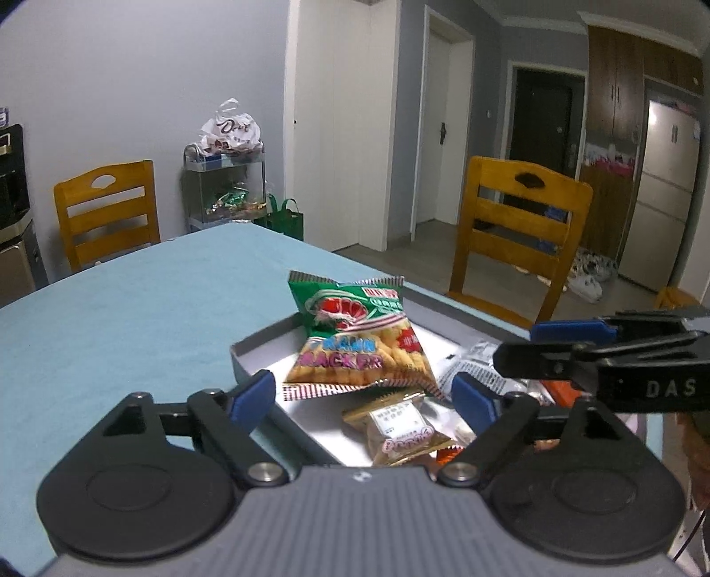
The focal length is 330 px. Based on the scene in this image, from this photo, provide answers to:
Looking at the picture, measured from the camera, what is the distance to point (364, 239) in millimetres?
2555

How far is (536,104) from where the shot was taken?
2.81 m

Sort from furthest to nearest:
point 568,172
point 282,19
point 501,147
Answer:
point 501,147 > point 568,172 > point 282,19

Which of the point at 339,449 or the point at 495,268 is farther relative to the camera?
the point at 495,268

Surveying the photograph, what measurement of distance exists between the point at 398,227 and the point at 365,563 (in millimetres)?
2645

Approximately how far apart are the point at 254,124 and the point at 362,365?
4.401ft

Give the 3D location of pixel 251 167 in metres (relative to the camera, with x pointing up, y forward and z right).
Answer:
(0.605, 1.422, -0.516)

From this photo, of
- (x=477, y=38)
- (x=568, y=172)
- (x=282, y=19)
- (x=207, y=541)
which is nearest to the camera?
(x=207, y=541)

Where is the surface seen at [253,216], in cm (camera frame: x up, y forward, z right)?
(35.0, 138.7, -47.9)

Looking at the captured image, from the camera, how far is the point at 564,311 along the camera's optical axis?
1.85 m

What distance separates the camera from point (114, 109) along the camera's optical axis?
2.876 feet

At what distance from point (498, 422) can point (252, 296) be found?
351 millimetres

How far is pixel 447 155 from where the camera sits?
10.048 feet

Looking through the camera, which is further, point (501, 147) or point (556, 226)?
point (501, 147)

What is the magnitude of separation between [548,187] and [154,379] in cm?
104.5

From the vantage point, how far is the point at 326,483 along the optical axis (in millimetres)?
55

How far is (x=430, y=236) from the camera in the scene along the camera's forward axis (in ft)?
9.63

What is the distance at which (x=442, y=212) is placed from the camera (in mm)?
3349

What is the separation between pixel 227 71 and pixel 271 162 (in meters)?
0.56

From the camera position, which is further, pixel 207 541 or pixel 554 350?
pixel 554 350

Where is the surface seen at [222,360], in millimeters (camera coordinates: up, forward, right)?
(-61, 282, -127)

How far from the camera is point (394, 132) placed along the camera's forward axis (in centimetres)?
212.6

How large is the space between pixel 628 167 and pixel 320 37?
288.7cm
